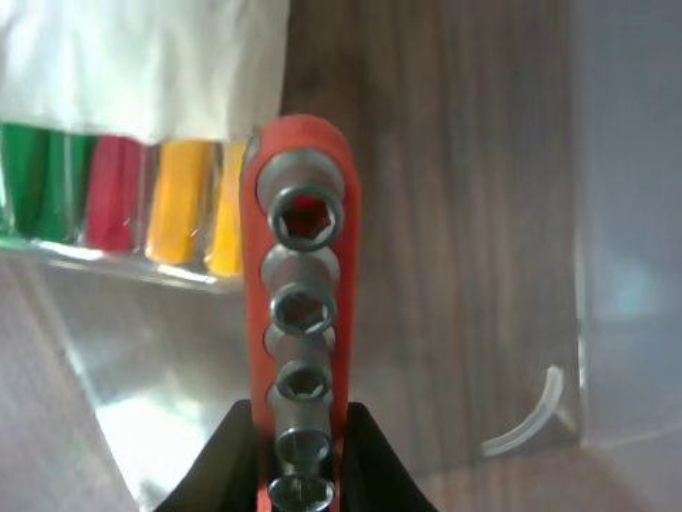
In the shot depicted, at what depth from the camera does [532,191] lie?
0.459 ft

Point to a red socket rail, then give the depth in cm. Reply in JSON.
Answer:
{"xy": [301, 256], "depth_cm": 6.3}

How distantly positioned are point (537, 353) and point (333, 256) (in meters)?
0.117

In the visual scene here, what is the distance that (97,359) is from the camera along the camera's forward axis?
14.3 centimetres

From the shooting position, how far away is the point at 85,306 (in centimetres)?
13.7

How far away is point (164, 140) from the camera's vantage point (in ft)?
0.294

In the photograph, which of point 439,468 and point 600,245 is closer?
point 600,245

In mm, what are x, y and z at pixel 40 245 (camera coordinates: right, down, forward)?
(-70, -2, 100)

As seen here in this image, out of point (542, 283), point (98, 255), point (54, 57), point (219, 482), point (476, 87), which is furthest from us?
point (542, 283)

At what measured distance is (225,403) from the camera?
15.3 cm

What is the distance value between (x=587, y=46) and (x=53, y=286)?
167 mm

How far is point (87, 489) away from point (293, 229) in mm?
158

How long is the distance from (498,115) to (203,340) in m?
0.110

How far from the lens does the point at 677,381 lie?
0.167 metres

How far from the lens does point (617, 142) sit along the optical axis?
13.8cm

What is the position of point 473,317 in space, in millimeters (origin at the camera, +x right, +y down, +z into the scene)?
(42, 20, 151)

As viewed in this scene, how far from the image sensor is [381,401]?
0.158 meters

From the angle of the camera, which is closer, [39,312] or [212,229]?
[212,229]
